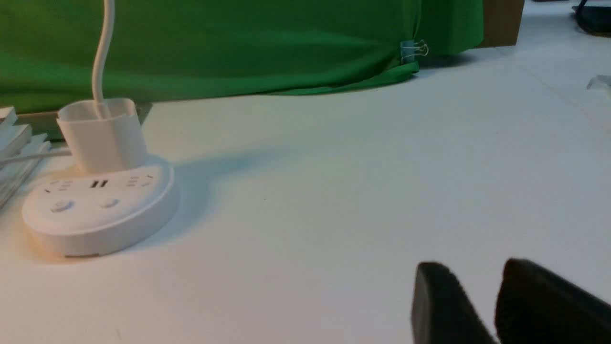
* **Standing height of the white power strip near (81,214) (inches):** 1.3
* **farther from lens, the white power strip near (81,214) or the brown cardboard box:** brown cardboard box
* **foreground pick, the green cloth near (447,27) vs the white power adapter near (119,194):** white power adapter
